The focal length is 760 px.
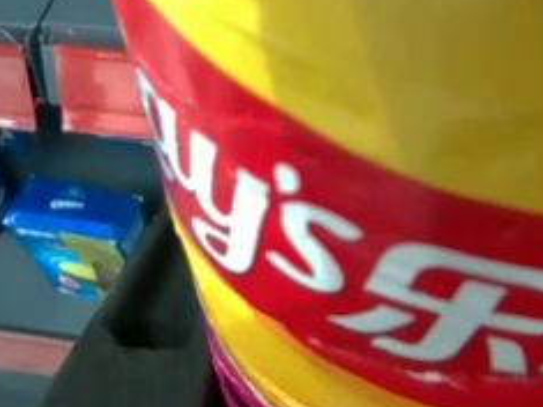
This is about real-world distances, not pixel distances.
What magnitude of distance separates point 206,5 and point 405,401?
0.037 meters

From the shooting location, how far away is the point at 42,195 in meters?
0.623

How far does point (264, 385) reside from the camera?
73mm

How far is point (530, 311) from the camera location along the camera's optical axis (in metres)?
0.053

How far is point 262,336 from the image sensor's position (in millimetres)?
67

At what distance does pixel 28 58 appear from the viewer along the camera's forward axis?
0.360m

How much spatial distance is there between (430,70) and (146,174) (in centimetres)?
62.6

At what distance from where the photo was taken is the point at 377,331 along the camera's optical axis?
2.32 inches

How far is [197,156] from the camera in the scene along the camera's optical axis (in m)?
0.057

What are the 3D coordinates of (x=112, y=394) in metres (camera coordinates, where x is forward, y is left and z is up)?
(0.084, 0.016, -0.020)

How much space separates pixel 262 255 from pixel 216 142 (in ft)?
0.034

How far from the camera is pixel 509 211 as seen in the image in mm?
47

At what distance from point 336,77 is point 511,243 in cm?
1.6

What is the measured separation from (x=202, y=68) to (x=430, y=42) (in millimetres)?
16

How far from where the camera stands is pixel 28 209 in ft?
2.034

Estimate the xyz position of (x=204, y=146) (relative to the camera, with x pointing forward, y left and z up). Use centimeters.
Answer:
(5.5, 0.5, 0.4)

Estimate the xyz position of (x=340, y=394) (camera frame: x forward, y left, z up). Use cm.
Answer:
(6.6, -0.6, -1.6)
